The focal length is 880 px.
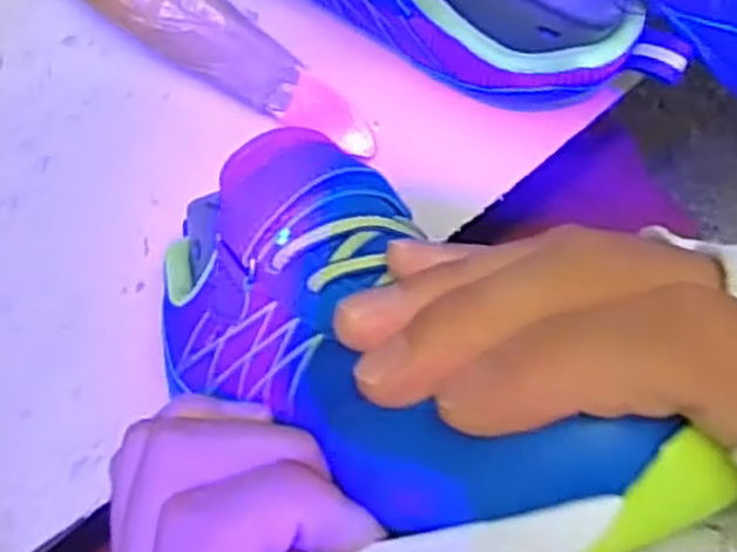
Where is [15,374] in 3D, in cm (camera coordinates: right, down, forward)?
(-14.2, 3.9, 34.5)

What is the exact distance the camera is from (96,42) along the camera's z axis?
1.098ft

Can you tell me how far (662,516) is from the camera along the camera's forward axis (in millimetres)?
173

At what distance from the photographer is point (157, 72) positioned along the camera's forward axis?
1.118 ft

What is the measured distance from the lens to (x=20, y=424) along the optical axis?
35.0 cm

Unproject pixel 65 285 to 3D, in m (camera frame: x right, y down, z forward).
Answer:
(-0.122, 0.003, 0.342)

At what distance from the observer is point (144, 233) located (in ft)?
1.13

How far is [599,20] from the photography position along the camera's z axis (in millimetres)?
263

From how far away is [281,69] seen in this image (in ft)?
1.07

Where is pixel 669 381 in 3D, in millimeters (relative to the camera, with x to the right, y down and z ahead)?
(52, 17, 166)

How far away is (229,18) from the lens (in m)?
0.32

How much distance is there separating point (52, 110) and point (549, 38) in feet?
0.63

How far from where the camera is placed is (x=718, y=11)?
0.857 feet
